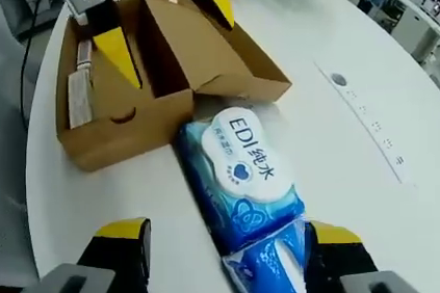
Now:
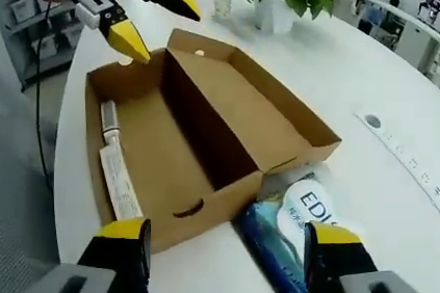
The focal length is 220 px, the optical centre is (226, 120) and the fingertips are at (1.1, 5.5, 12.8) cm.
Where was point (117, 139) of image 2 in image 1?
[87, 71]
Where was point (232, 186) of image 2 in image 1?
[162, 98]
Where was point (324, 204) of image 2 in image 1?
[252, 131]
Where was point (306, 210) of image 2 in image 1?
[232, 133]
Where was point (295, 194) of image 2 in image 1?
[225, 117]
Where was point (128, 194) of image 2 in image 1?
[83, 106]
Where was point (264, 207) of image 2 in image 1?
[195, 126]
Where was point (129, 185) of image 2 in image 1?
[85, 100]
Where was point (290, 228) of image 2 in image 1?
[213, 146]
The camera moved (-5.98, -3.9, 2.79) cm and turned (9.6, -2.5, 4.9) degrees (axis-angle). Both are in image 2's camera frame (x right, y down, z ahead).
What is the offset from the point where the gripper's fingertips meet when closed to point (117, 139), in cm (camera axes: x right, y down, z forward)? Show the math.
Same point in image 1: (87, 71)
Lens distortion: too large to triangulate
Depth by eye ~ 30.0 cm
Right of the camera ~ -16.4 cm
Down from the camera ~ 2.8 cm
Offset = (right, down, depth) - fingertips = (-16.4, 2.8, 30.0) - (1.1, 5.5, 12.8) = (-17.5, -2.7, 17.2) cm
Between the fingers? no
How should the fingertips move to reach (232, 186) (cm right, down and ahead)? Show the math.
Same point in image 1: (162, 98)
Lens distortion: small
With the camera's turn undone = (162, 98) rotated by (-9.6, 2.5, -4.9) degrees = (172, 140)
Parallax in x = 172 - 232 = -60 px
Pixels from centre = 172 - 226 = -54 px
Depth = (focal length * move right - pixels from centre * move ahead) / parallax = (220 * (-5.98) - (-54) * 2.79) / (-60) = (-1315.6 - (-150.66)) / (-60) = -1164.94 / (-60) = 19.4 cm
Right of the camera ~ 0.5 cm
Down from the camera ~ 6.0 cm
Offset = (right, down, depth) - fingertips = (0.5, 6.0, 19.4) - (1.1, 5.5, 12.8) = (-0.6, 0.5, 6.6) cm
Between the fingers? no
